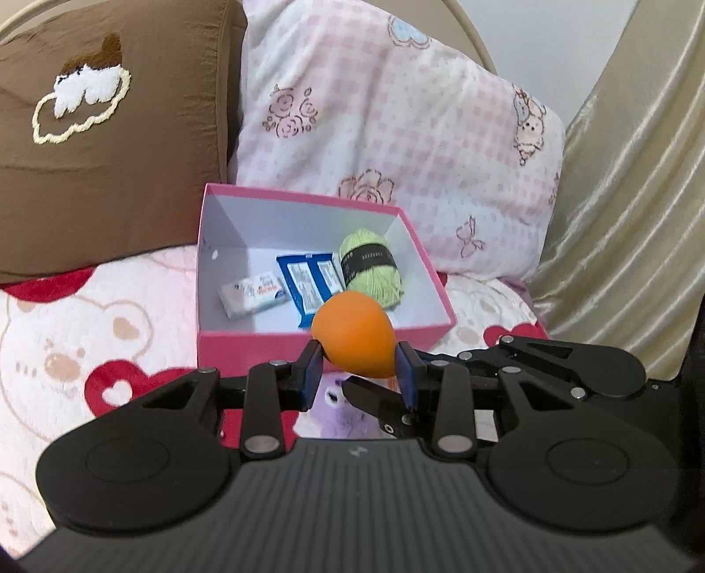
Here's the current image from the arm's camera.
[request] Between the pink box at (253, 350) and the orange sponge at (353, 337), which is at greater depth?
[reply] pink box
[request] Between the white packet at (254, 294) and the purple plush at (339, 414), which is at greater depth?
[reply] white packet
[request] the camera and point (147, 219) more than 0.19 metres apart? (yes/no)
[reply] yes
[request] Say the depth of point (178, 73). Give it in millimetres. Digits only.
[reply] 292
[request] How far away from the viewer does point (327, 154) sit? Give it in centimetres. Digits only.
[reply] 43.7
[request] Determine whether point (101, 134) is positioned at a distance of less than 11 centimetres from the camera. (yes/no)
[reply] no
